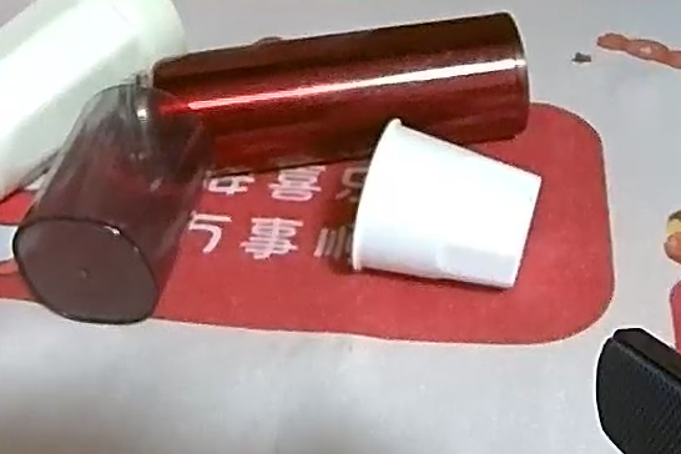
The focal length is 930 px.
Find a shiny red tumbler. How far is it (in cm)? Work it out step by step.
Location: (278, 104)
Edge pixels: (174, 115), (528, 75)
Size in the image = sqrt((528 - 174)^2 + (115 - 75)^2) = 356 px
Real size: about 16.2 cm
Distance = focal length * real size / size in the image = 930 * 16.2 / 356 = 42.3 cm
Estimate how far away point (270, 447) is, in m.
0.310
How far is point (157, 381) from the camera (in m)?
0.341
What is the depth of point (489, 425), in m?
0.306
